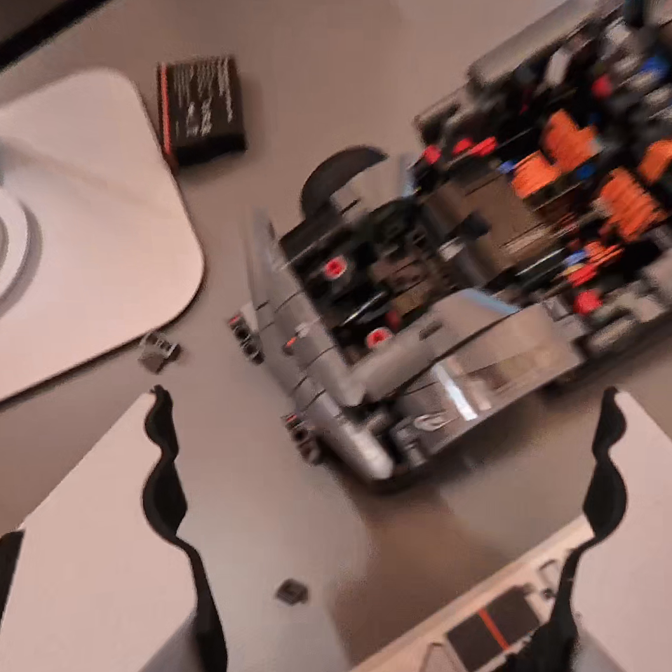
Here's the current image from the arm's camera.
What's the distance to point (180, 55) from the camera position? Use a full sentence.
From the lens, point (180, 55) is about 32.3 cm away.
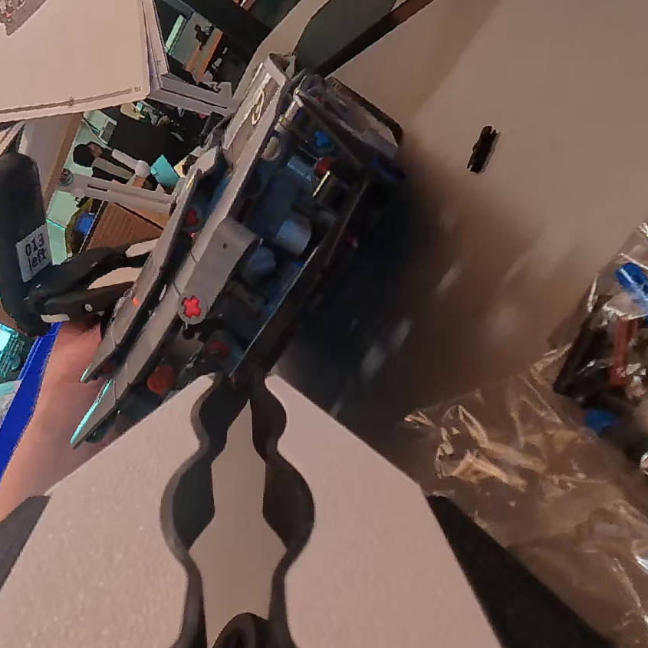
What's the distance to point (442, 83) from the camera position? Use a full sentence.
From the lens, point (442, 83) is about 32.6 cm away.
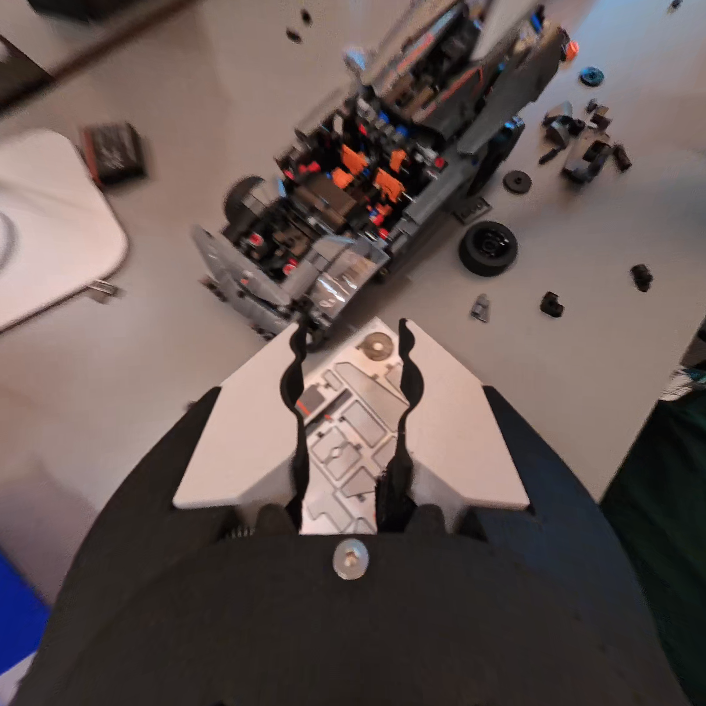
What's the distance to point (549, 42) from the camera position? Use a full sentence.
From the lens, point (549, 42) is about 19.9 cm away.
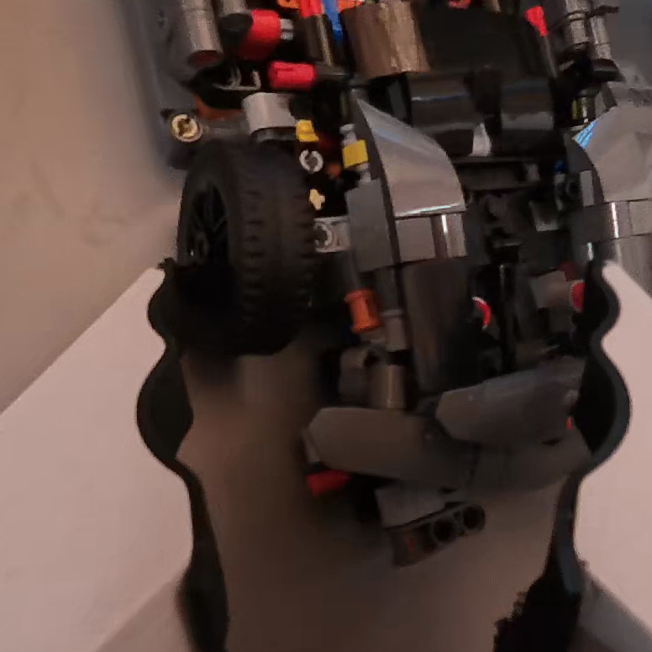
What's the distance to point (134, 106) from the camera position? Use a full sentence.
From the lens, point (134, 106) is about 16.3 cm away.
